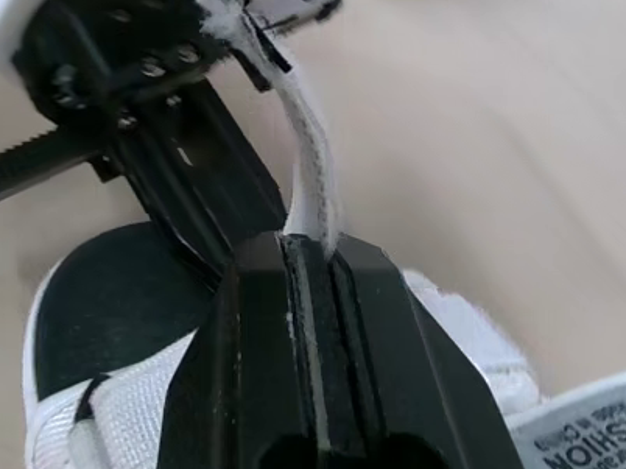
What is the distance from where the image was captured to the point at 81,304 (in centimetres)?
16.3

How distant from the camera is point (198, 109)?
15.5 cm

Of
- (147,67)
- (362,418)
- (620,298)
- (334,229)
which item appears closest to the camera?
(362,418)

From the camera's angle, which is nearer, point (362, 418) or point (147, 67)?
point (362, 418)

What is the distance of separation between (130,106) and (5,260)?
75mm

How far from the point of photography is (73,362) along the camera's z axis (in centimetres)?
15.3

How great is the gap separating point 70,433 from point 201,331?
0.055 metres

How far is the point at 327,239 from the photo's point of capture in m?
0.085

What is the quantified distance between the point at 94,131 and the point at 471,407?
0.418 ft

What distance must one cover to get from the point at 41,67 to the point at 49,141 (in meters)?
0.020

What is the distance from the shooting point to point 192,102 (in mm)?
155

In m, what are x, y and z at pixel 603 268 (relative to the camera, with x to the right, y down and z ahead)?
(0.109, 0.012, 0.242)

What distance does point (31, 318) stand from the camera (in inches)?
6.34

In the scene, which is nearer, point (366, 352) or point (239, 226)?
point (366, 352)

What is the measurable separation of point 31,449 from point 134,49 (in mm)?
88

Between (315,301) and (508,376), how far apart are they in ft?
0.207

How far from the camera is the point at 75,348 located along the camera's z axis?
156mm

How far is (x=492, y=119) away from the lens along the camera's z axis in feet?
0.957

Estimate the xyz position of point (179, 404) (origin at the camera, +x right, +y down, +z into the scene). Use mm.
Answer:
(-14, 18, 64)

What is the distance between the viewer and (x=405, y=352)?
0.219 feet

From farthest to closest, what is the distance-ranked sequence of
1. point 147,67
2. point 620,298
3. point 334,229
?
point 620,298
point 147,67
point 334,229

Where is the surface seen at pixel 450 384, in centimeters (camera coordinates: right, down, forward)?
(1.4, 1.5, 6.6)
